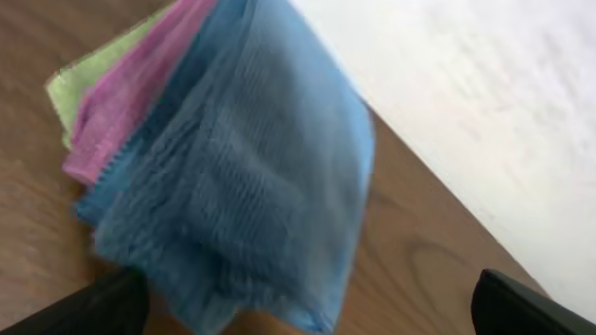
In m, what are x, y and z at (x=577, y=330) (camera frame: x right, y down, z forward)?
(0.049, 0.029, 0.061)

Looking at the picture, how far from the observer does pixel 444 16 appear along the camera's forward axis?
11.54 inches

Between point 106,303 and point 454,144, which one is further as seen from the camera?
point 454,144

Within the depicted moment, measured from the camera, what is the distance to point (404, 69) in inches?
13.61

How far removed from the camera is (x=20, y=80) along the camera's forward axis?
0.179m

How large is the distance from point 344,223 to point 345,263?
0.021 meters

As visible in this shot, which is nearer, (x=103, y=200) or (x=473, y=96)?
(x=103, y=200)

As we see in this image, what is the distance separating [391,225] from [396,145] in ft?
0.274

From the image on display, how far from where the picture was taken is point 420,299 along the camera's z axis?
336 millimetres

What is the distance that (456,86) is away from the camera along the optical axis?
0.339m

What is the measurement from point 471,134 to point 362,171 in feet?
0.761

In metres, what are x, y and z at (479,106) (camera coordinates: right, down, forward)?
(0.181, -0.061, 0.345)

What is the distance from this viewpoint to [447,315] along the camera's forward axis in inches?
14.02

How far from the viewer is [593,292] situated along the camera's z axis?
1.654 ft

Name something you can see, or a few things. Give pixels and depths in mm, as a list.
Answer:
- folded yellow-green cloth (85, 84): 181 mm
- blue cloth (238, 171): 137 mm
- folded purple cloth (142, 94): 162 mm

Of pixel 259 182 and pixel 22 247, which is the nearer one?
pixel 259 182

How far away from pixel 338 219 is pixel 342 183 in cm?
1.9

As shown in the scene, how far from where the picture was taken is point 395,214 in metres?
0.338
